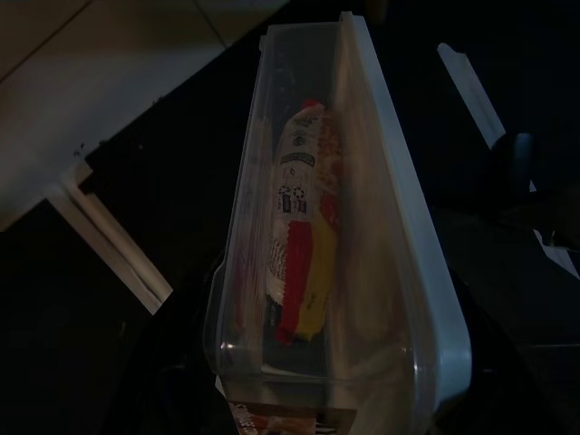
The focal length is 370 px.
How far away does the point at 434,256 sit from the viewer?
8.0cm

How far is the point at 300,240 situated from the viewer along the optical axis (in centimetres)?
11.4

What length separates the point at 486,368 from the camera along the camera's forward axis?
0.221 ft

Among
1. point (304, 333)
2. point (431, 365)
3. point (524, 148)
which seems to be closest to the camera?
point (431, 365)

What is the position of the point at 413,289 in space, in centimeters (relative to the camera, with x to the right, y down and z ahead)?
(2.5, 1.5, 7.6)

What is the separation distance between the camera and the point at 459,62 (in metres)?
0.624

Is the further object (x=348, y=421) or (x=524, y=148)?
(x=524, y=148)

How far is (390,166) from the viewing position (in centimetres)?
10.2

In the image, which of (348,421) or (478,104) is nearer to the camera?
(348,421)

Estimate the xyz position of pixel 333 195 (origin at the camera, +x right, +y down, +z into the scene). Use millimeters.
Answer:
(14, -8, 133)

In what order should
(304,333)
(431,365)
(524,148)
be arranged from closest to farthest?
(431,365) < (304,333) < (524,148)

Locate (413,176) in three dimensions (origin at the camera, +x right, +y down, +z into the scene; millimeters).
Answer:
(33, -11, 100)

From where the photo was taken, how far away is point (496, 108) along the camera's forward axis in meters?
0.628

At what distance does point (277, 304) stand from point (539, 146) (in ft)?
2.271

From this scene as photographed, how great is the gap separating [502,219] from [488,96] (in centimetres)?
21.2

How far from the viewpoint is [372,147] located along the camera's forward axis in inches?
4.90

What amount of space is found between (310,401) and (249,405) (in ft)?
0.044

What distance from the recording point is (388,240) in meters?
0.098

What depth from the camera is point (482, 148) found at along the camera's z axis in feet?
2.078

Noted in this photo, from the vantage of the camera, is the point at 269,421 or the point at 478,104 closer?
the point at 269,421

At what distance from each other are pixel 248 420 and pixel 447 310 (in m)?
0.053
